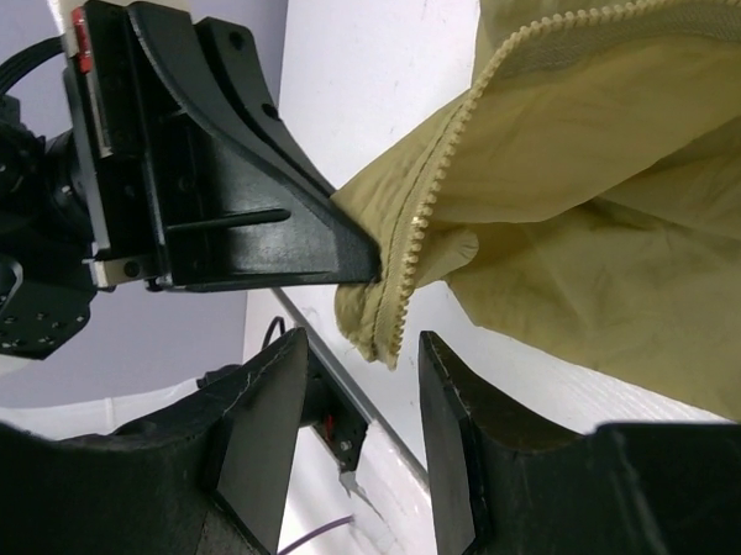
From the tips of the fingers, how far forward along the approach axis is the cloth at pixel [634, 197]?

The gripper's remaining advance to be level with the cloth at pixel [634, 197] is 89 mm.

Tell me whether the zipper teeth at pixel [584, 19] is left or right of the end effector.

Horizontally, the zipper teeth at pixel [584, 19] is offset from the gripper to the right.

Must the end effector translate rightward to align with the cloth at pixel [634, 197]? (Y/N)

Y

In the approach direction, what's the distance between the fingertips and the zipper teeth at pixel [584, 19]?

The along-axis distance from the fingertips to the zipper teeth at pixel [584, 19] works out to 57 mm.

